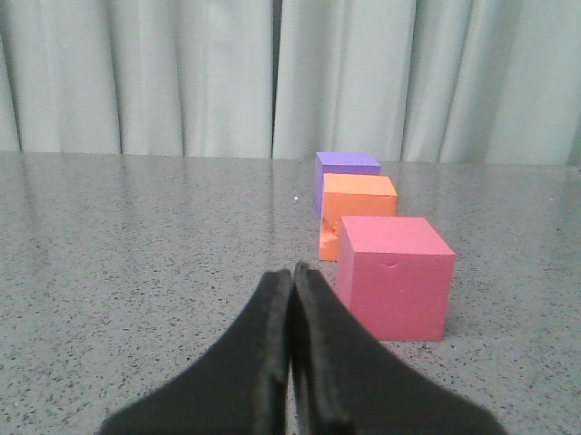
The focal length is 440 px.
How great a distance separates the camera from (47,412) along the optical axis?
214mm

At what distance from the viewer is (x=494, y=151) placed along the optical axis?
2.488 feet

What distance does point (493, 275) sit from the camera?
1.187 ft

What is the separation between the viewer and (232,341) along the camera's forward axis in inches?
3.20

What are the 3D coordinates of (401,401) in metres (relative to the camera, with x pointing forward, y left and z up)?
(0.063, -0.015, -0.029)

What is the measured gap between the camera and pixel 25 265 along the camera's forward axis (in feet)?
1.15

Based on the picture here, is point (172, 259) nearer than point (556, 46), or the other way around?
point (172, 259)

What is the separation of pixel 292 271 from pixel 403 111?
1.433 ft

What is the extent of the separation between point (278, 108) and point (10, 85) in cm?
39.8

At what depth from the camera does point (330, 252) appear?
0.37 m

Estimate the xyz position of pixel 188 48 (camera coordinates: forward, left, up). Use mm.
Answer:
(672, 155, 224)

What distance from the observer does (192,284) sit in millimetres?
331

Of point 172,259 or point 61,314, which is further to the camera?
point 172,259

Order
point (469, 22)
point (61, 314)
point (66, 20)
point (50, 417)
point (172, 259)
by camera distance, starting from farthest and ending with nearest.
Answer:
point (469, 22)
point (66, 20)
point (172, 259)
point (61, 314)
point (50, 417)

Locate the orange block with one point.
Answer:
(358, 210)

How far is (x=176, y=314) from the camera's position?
29.4 centimetres

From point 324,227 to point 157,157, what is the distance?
1.341 ft

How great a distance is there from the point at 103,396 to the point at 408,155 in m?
0.60
